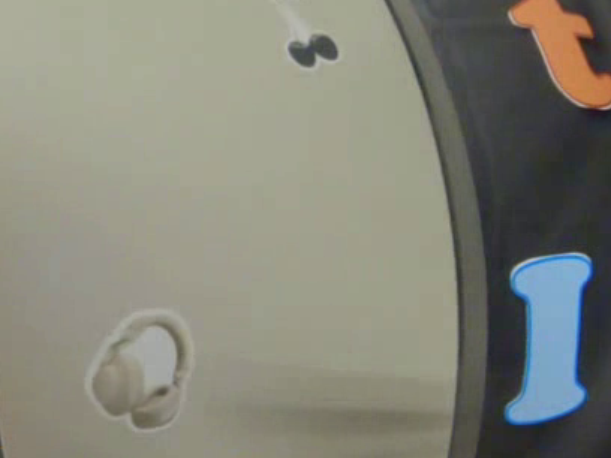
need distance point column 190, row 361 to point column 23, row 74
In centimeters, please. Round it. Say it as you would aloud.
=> fifteen centimetres
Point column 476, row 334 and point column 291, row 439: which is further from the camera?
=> point column 476, row 334
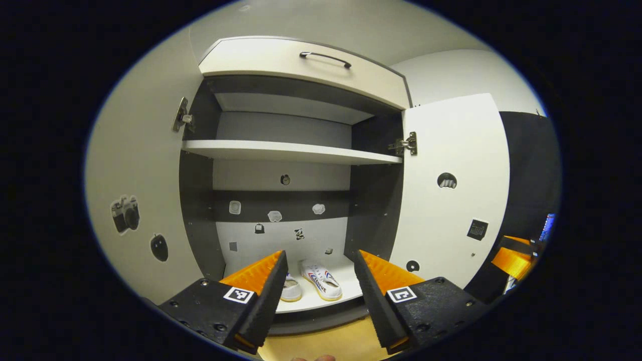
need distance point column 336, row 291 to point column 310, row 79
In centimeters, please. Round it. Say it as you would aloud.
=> fifty-five centimetres
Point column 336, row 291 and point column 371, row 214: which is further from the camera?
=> point column 371, row 214
